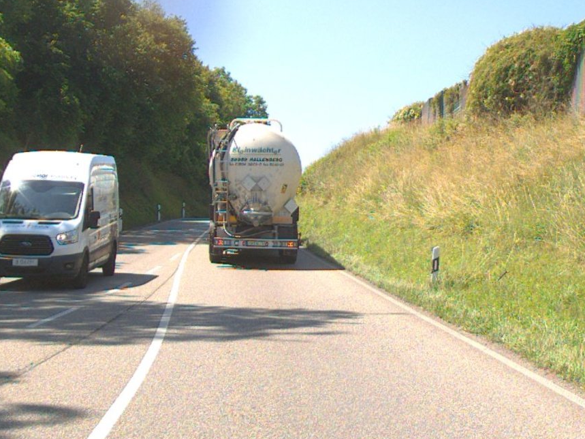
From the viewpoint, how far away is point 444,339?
13761mm

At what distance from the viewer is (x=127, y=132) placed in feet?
213

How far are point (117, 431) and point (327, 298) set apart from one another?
11.8 metres

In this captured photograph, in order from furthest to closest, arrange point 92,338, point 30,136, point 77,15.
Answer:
1. point 77,15
2. point 30,136
3. point 92,338

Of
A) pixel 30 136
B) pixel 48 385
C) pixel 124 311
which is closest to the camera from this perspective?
pixel 48 385

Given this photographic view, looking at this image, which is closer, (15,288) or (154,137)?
(15,288)

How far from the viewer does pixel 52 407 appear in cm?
922

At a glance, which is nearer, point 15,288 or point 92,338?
point 92,338

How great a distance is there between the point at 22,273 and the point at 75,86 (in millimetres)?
33873

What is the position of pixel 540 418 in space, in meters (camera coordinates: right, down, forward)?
(1.91, 1.46, 8.39)

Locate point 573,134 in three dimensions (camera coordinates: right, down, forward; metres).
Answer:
(7.46, -2.15, 28.76)

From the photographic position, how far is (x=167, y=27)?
2829 inches

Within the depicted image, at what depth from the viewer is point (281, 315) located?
17.0m

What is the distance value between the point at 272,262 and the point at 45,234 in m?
10.2

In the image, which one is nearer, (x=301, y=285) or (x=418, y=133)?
(x=301, y=285)

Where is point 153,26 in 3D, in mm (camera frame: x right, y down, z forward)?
(-8995, -11915, 72325)

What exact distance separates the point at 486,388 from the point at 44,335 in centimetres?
697

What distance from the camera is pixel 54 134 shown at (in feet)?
164

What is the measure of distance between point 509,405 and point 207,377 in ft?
10.3

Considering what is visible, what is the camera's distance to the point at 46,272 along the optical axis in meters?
22.6

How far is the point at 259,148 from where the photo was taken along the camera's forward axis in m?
29.3

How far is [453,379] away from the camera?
34.3 ft

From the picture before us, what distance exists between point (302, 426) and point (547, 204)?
15451 millimetres
